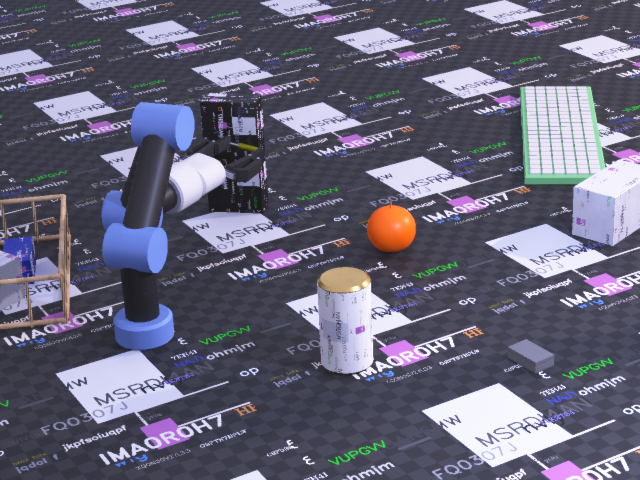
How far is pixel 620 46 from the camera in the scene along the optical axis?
2.956 m

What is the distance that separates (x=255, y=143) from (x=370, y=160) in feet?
0.966

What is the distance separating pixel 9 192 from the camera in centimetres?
240.7

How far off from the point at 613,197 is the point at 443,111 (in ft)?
2.060

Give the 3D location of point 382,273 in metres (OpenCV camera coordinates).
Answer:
(0.089, 0.048, 2.075)

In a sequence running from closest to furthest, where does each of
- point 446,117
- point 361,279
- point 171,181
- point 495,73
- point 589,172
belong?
point 361,279 < point 171,181 < point 589,172 < point 446,117 < point 495,73

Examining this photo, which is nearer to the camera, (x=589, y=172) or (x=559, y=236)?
(x=559, y=236)

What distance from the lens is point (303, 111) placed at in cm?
269.4

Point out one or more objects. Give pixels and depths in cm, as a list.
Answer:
- keyboard (559, 135): 248.1 cm
- block (530, 356): 181.2 cm

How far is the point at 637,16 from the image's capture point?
3136 mm

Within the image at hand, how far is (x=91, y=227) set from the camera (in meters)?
2.265

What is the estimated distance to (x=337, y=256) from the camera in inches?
83.95

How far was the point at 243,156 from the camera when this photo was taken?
224.6 cm

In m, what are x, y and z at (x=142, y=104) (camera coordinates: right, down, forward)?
(-0.233, -0.178, 1.912)

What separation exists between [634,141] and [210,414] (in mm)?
1061

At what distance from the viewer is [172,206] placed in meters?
2.040

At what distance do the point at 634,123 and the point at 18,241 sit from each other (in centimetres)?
110.2

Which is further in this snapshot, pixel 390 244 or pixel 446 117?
pixel 446 117
